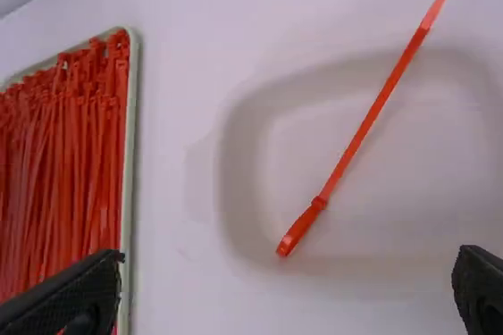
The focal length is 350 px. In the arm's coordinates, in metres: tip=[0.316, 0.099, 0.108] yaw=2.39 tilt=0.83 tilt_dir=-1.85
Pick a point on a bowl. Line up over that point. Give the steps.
Bowl: pixel (259, 215)
Going straight down, the gripper lands at: (392, 247)
Error right in the picture ≈ -0.093 m
Error up in the picture ≈ 0.022 m
Picture right, in the arm's axes = (cos(yaw), sin(yaw)) = (cos(2.39), sin(2.39)) = (-0.731, 0.683)
Picture up, in the arm's axes = (-sin(yaw), cos(yaw)) = (-0.683, -0.731)
Move = error right × picture right + error up × picture up = -0.093 × (-0.731, 0.683) + 0.022 × (-0.683, -0.731) = (0.053, -0.080) m
New position = tip + move = (0.316, 0.099) + (0.053, -0.080) = (0.369, 0.019) m
Length of the move = √(0.053² + (-0.080)²) = 0.096 m
Lined up before moving (within 0.02 m)? 0.096 ≥ 0.02, so no
